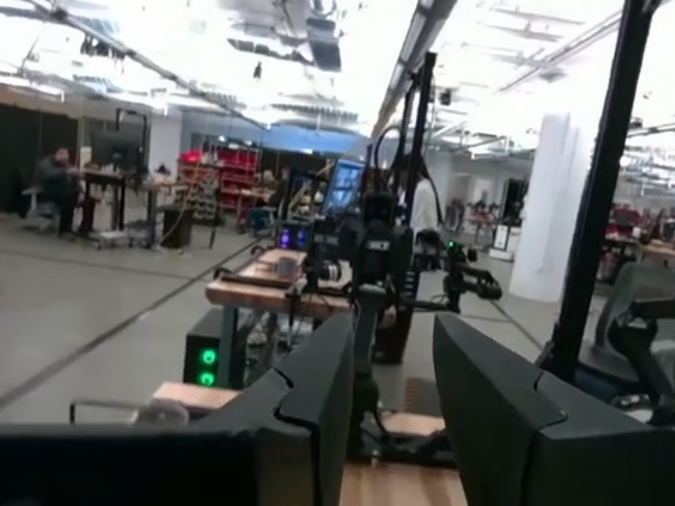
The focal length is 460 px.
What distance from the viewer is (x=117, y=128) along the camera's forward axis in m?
6.15

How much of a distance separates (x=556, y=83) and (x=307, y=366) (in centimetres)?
598.2

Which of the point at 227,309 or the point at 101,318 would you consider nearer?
the point at 227,309

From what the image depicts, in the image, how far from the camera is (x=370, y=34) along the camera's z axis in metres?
4.88

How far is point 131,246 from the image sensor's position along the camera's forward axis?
6614 millimetres

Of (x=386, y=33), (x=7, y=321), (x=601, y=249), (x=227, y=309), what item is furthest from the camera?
(x=386, y=33)

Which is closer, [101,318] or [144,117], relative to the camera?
[101,318]

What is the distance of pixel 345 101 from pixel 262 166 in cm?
138.3

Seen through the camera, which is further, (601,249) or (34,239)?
(34,239)

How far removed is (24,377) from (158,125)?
4.25 m

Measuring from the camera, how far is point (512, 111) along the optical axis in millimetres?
5458

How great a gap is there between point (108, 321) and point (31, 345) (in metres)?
0.66

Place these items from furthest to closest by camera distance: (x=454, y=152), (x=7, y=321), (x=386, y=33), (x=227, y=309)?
(x=454, y=152) → (x=386, y=33) → (x=7, y=321) → (x=227, y=309)

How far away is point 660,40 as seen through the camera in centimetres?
372.1

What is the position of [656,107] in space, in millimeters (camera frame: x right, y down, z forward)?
(3490, -1595, 4791)

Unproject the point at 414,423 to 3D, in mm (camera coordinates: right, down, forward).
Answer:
(160, 356, 936)

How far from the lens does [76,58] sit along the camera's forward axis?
5.98 meters

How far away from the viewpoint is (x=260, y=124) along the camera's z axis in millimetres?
6073

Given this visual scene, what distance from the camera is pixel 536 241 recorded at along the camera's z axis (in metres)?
5.47

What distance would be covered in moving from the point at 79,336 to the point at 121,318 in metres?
0.50

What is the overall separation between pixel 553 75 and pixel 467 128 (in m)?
1.12

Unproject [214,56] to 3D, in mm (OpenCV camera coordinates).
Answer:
(-1575, -2522, 5930)

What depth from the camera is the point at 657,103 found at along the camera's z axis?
15.488ft
